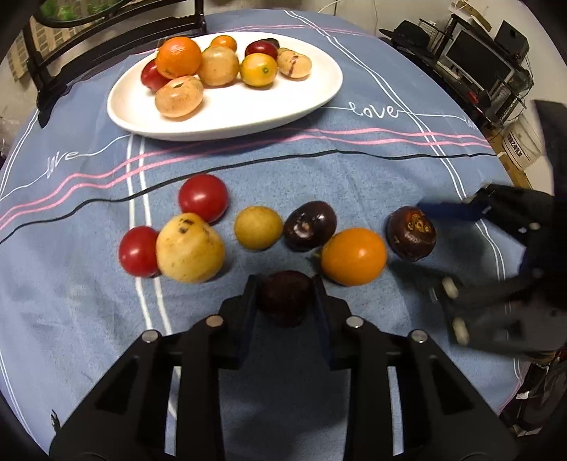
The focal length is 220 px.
Width of the small yellow fruit located at (x=258, y=228) please. Give it in metres. Use a full sentence. The real width of the small yellow fruit located at (x=258, y=228) is roughly 0.029 m.
width of the dark plum? Give it in metres. Use a full sentence. The width across the dark plum works out to 0.032 m.
Estimate the true distance between the dark maroon fruit located at (x=284, y=298) and the white plate located at (x=283, y=103). Give it in metres. Use a full sentence. In the real scene, the dark maroon fruit located at (x=284, y=298) and the white plate are separated by 0.175 m, point to point.
How far away from the viewer does the dark maroon fruit located at (x=284, y=298) sit? Give it in metres. Use a full sentence. The depth of the dark maroon fruit located at (x=284, y=298) is 0.103 m.
Which object lies further away from the lens, the small yellow fruit located at (x=258, y=228) or the large yellow fruit located at (x=189, y=247)? Use a full sentence. Out of the small yellow fruit located at (x=258, y=228) and the large yellow fruit located at (x=189, y=247), the one further from the camera is the small yellow fruit.
Out of the orange fruit located at (x=353, y=255) and the blue cloth, which one is the farther away? Use a full sentence. Depth comparison of the orange fruit located at (x=353, y=255) and the blue cloth: the farther is the blue cloth.
